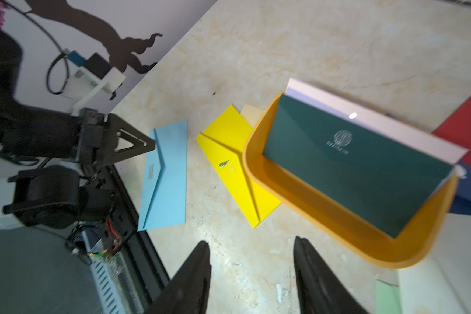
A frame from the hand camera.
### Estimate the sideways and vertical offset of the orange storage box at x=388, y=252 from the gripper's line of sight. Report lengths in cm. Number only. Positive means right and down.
[16.3, 11.6]

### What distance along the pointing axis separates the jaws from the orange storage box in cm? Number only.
8.0

